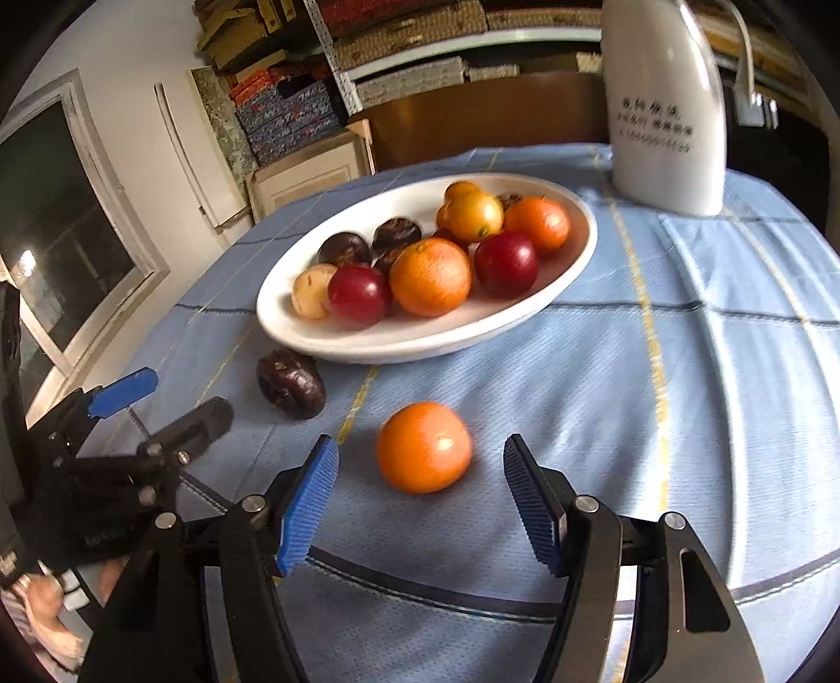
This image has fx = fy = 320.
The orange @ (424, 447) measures 1.5 inches across.
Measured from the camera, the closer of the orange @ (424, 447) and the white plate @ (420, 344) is the orange.
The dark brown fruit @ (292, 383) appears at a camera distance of 6.2 inches.
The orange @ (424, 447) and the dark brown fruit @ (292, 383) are 3.3 inches apart.
